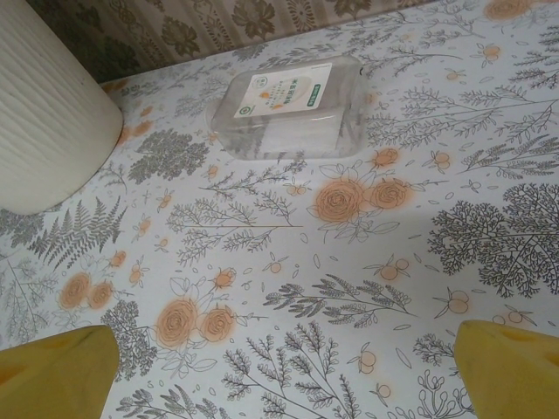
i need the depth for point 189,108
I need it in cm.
46.6 centimeters
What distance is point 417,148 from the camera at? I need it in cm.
28.9 centimeters
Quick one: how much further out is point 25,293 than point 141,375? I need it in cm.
11.3 centimeters
